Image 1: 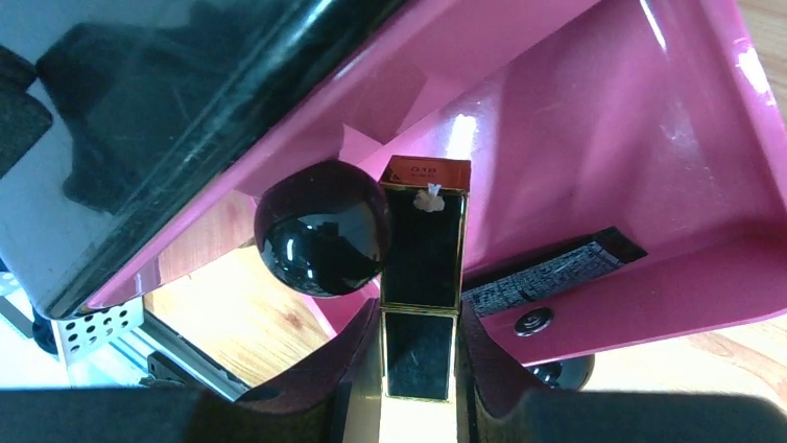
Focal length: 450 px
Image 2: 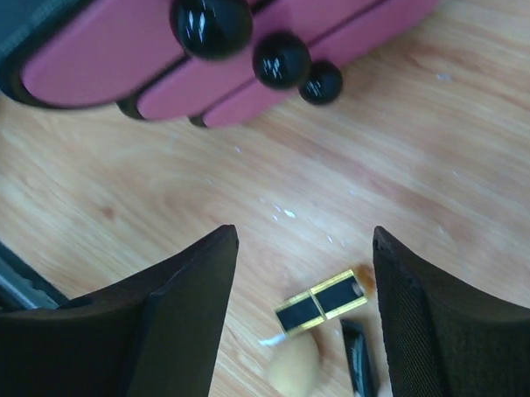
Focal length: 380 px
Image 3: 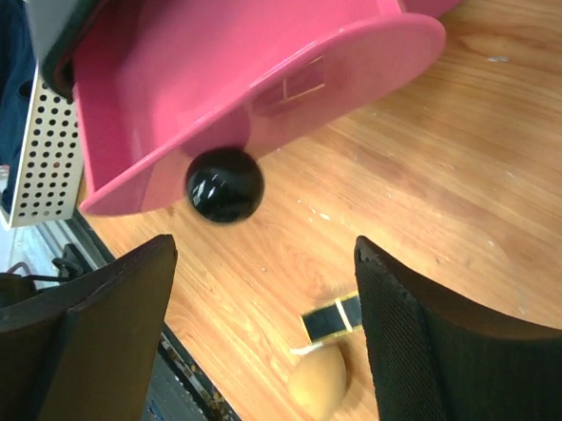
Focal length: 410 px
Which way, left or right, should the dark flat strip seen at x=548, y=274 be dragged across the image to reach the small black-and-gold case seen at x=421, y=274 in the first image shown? Left.
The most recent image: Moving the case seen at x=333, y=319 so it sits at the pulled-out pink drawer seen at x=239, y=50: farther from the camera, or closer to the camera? Closer.
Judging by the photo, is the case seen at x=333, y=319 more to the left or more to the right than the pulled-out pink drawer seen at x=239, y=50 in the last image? Right.
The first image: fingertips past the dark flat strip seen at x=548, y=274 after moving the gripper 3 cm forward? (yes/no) Yes.
